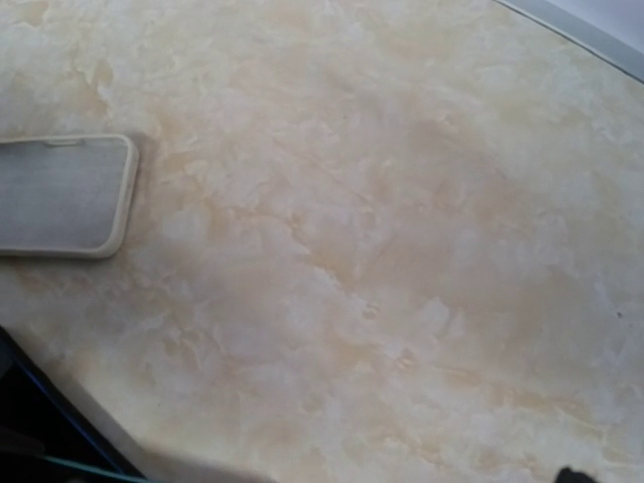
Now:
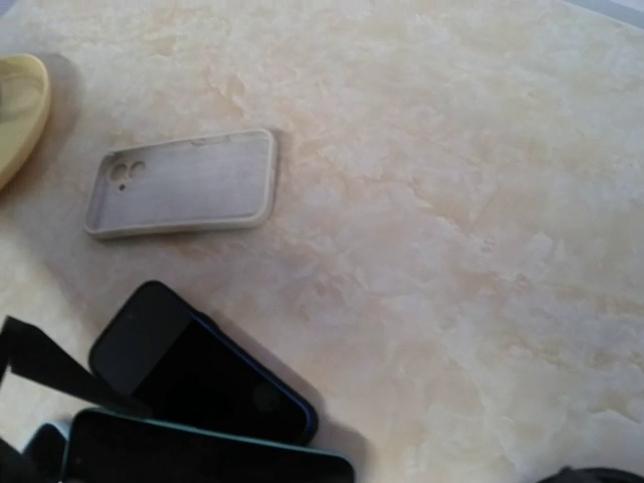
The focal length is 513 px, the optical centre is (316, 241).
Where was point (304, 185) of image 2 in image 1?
[164, 211]
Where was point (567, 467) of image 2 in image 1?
out of view
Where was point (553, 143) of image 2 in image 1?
[467, 185]
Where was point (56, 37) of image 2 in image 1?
out of view
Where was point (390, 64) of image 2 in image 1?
[286, 63]
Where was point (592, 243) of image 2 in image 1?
[496, 317]
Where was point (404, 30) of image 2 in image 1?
[308, 20]
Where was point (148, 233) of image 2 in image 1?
out of view
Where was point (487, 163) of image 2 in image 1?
[384, 204]
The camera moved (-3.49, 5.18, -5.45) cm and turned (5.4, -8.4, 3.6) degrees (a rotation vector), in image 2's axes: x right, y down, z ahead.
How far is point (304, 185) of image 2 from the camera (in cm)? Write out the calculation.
In image 1: (164, 211)
Lens distortion: small
Without the rotation = (164, 211) rotated by (-5.4, 8.4, -3.6) degrees = (243, 267)
Parallax in y = 267 - 185 = 82 px
Pixels from centre = 267 - 241 = 26 px
Depth = (focal length * move down - pixels from centre * move ahead) / parallax = (513 * 5.18 - 26 * (-5.45)) / 82 = (2657.34 - (-141.7)) / 82 = 2799.04 / 82 = 34.1 cm
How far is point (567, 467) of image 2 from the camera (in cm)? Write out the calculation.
In image 1: out of view, so can't triangulate
Depth by eye: about 23.1 cm
